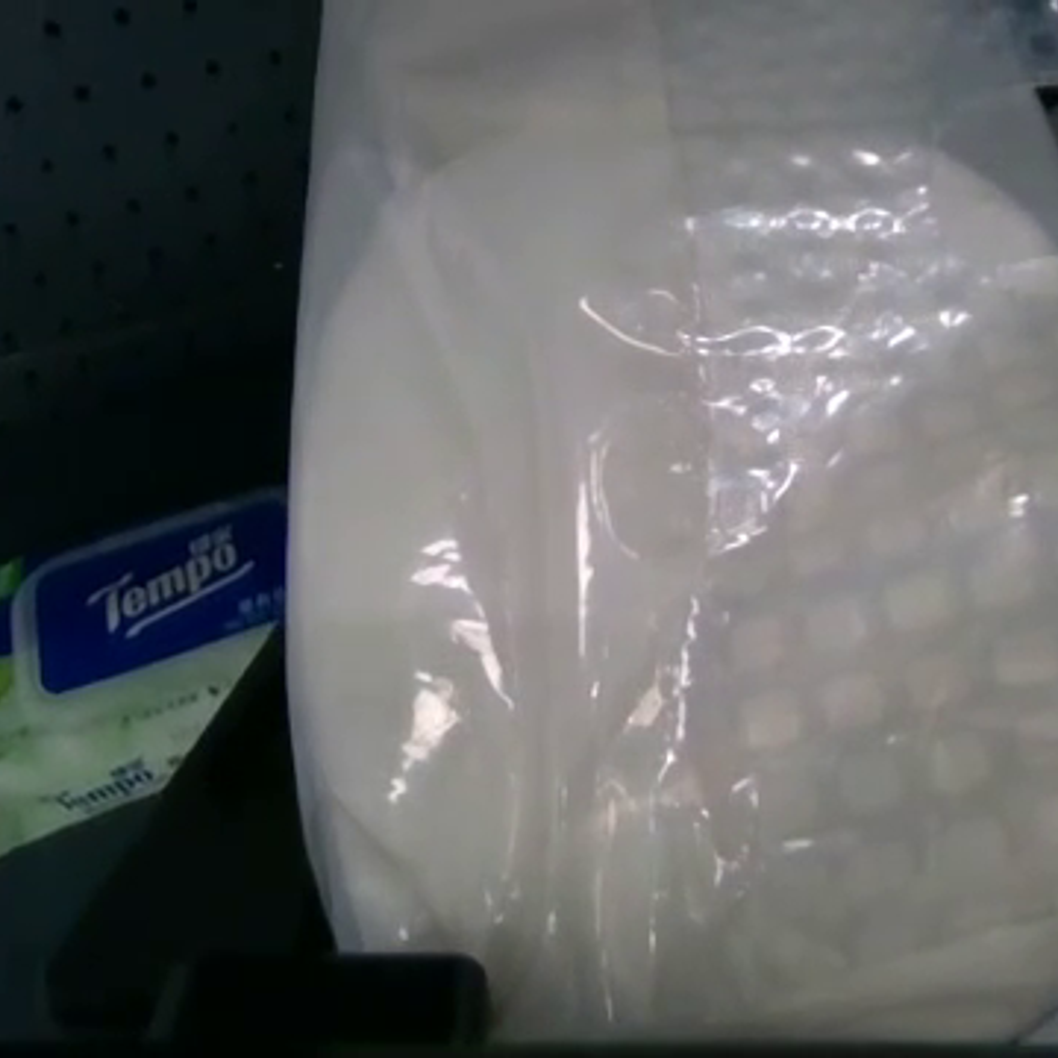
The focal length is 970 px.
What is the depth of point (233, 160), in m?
0.407
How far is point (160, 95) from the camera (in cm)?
37.6
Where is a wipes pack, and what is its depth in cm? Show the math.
Pixel: (95, 645)
Edges: (70, 554), (133, 796)
Size in pixels = sqrt((133 - 70)**2 + (796 - 554)**2) = 250 px
Physical size ~ 9.3 cm
Depth = focal length * physical size / size in pixels = 970 * 9.3 / 250 = 36.1 cm
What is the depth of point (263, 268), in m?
0.450
